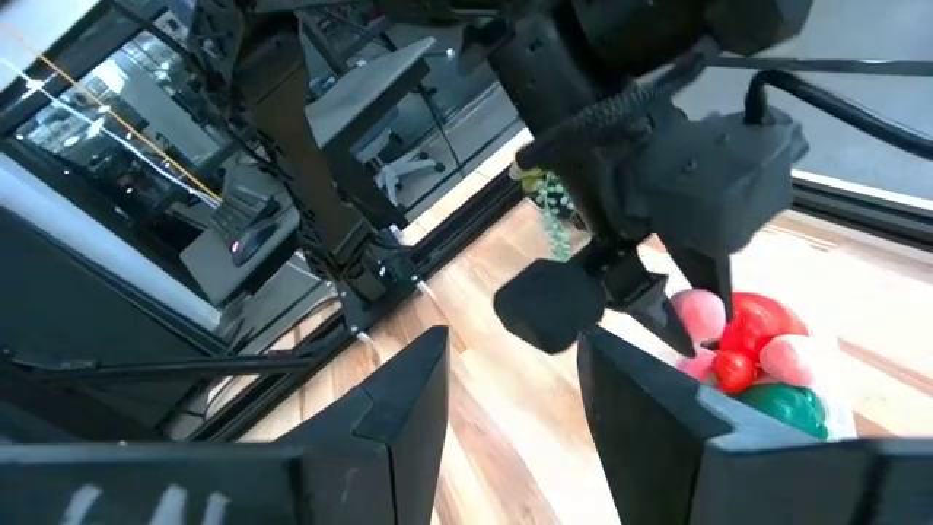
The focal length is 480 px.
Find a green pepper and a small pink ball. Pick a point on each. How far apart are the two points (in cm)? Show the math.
Green pepper: pixel (785, 401), depth ≈ 27.2 cm
Small pink ball: pixel (697, 304), depth ≈ 26.8 cm
Gap in the image plane ≈ 7.7 cm
Depth gap = 27.2 − 26.8 = 0.4 cm
Total distance = √(gap in the image plane² + depth gap²) = √(7.7² + 0.4²) = 7.7 cm
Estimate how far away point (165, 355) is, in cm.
302.1
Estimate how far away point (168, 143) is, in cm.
306.3
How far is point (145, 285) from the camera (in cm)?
317.8
